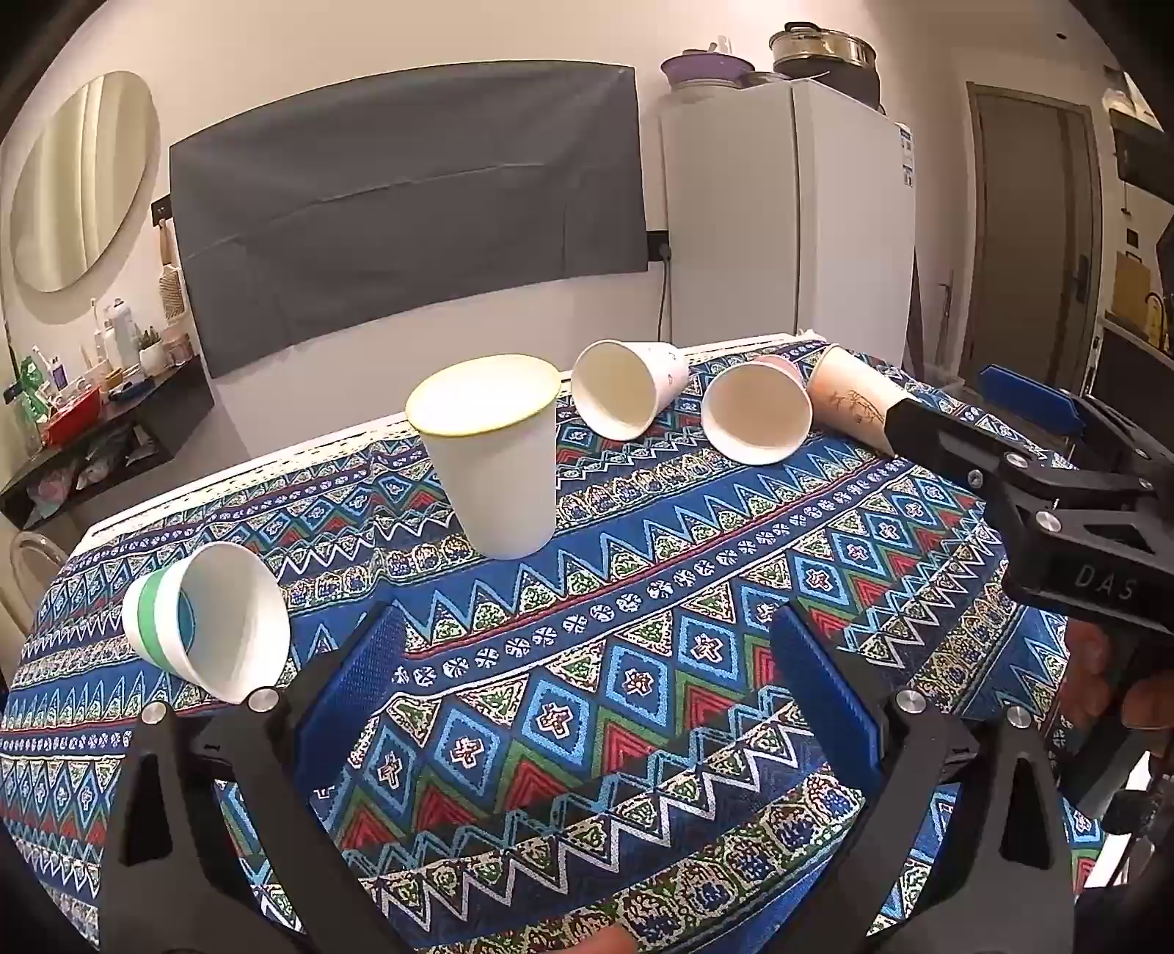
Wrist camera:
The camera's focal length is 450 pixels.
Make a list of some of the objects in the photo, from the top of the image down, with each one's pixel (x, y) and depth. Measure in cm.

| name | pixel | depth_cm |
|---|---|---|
| white refrigerator | [791, 205] | 71.0 |
| gray cloth | [302, 217] | 71.3 |
| white paper cup | [618, 389] | 33.7 |
| white paper cup | [848, 395] | 29.4 |
| white paper cup | [753, 412] | 29.7 |
| white paper cup | [486, 427] | 17.8 |
| blue patterned tablecloth | [578, 735] | 15.1 |

